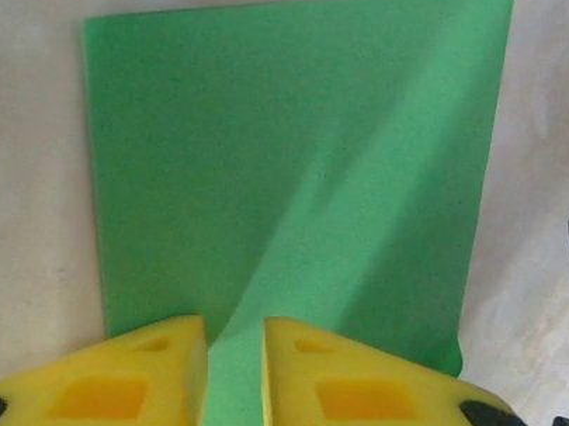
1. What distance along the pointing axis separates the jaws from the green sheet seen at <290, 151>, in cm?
Approx. 1.5 centimetres
